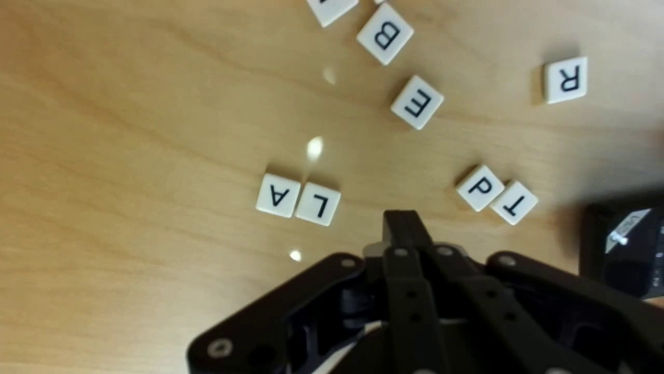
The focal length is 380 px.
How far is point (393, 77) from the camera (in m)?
0.177
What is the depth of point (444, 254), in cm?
12.7
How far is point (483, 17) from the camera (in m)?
0.171
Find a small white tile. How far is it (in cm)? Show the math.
Position in the image: (386, 32)
Edge pixels: (369, 20), (401, 48)
Size in the image = √((401 - 369)² + (48 - 20)²) = 43 px
True size ≈ 1.8 cm
Depth = focal length × true size / size in the image = 380 × 1.8 / 43 = 15.9 cm
